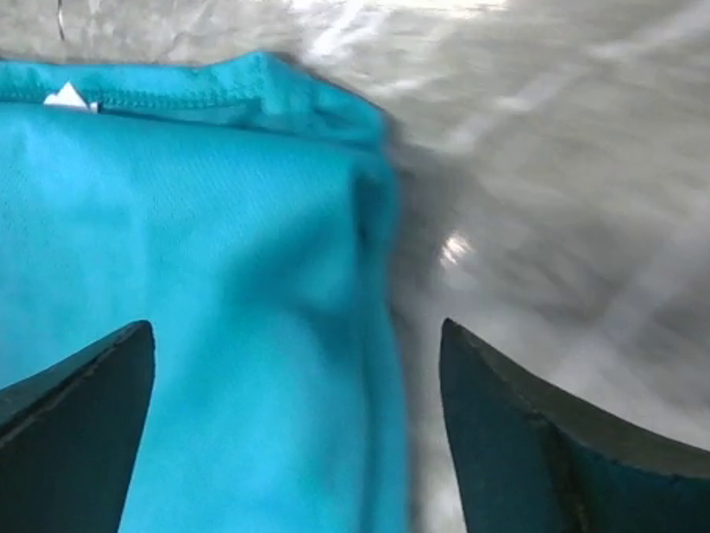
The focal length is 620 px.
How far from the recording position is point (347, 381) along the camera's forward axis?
16.2 cm

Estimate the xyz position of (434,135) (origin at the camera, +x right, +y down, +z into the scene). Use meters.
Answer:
(0.021, -0.034, 0.162)

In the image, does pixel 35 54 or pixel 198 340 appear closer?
pixel 198 340

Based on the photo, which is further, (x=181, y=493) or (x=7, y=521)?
(x=181, y=493)

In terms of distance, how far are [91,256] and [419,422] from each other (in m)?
0.115

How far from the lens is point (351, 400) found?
0.164m

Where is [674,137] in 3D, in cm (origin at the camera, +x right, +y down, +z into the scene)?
(7.1, -2.9, 14.1)

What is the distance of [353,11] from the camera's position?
6.29 inches

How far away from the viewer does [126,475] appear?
5.04 inches

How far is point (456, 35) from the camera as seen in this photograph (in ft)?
0.498

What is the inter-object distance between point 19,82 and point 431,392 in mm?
173

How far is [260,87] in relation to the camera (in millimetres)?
169

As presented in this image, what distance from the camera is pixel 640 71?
0.140 metres

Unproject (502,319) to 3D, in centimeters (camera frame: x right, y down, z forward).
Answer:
(4.0, 1.4, 17.1)

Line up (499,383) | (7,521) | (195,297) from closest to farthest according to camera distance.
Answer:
(7,521), (499,383), (195,297)

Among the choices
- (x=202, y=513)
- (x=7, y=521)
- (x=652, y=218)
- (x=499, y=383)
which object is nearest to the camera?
(x=7, y=521)

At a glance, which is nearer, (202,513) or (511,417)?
(511,417)

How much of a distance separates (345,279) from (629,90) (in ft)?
0.254

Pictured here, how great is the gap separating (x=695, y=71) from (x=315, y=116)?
0.291 ft

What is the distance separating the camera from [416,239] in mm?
173

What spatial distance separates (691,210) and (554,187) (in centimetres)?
3.0

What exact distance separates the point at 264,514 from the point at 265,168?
4.33 inches

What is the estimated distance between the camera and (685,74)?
5.38 inches
